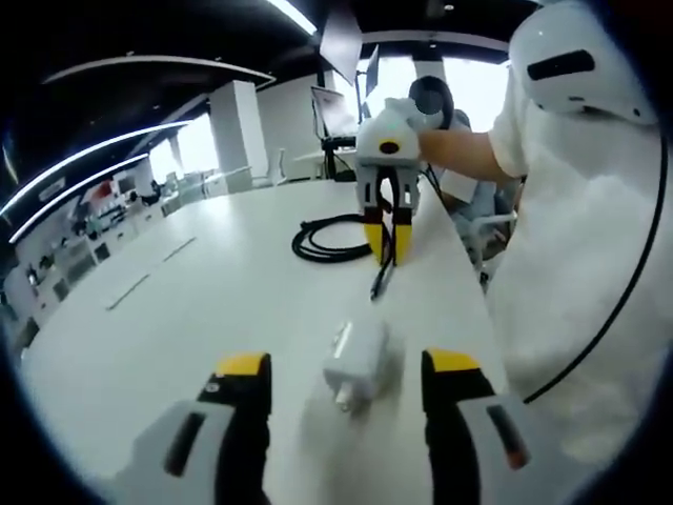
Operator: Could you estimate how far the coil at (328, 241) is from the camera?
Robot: 342 millimetres
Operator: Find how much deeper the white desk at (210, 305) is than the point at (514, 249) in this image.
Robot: 40 millimetres
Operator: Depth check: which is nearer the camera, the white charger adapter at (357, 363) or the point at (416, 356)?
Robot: The white charger adapter at (357, 363)
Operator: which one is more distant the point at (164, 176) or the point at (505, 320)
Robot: The point at (164, 176)
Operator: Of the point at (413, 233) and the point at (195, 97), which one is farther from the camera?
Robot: The point at (195, 97)
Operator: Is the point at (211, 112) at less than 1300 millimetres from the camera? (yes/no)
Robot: No
